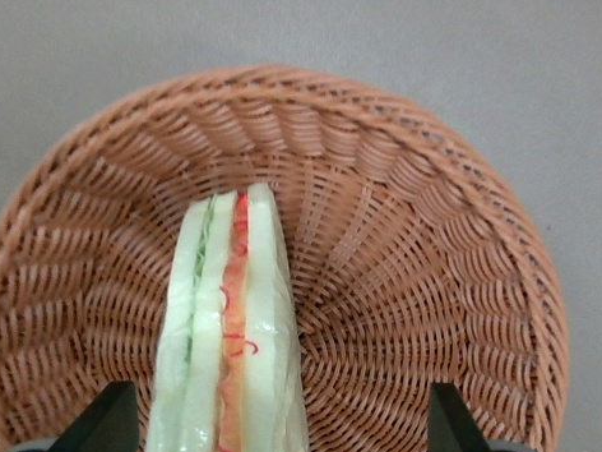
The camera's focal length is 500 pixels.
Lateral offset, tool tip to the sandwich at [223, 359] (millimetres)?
Estimate: 27 mm to the left.
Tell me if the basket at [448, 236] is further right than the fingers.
Yes.
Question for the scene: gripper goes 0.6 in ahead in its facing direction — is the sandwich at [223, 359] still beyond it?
Yes.
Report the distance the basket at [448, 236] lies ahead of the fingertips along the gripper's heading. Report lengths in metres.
It's 0.106 m.
